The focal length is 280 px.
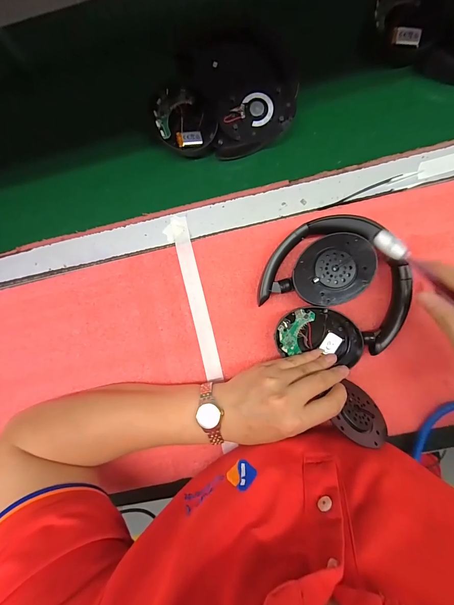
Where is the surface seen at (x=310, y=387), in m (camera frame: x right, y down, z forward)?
(0.076, 0.077, 0.258)

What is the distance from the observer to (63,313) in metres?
0.347

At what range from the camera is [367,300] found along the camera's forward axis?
32.6 cm

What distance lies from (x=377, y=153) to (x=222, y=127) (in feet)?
0.615

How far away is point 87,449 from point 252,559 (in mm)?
177

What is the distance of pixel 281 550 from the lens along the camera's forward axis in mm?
198

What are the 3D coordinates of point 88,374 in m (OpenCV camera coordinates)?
(-0.170, 0.088, 0.347)

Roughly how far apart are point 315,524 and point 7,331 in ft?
1.293

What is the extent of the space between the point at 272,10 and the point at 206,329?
1.240 feet

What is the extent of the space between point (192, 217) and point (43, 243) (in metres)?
0.199

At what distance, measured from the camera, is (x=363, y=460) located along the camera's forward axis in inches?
9.88

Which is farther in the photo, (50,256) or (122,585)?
(50,256)

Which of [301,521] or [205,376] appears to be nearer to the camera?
[301,521]

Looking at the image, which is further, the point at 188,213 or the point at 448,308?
the point at 188,213

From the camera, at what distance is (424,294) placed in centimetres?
25.3

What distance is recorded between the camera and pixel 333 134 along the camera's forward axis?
34.3cm

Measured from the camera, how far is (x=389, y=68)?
1.111 ft

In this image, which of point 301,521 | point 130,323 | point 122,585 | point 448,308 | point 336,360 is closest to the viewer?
point 122,585

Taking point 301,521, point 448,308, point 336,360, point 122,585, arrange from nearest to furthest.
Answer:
1. point 122,585
2. point 301,521
3. point 448,308
4. point 336,360

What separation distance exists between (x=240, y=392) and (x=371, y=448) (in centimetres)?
13.1

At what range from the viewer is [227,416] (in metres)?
0.272

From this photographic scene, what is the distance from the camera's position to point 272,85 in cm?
32.0

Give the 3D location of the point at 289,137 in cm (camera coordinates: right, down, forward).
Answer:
(7.6, -20.0, 34.4)
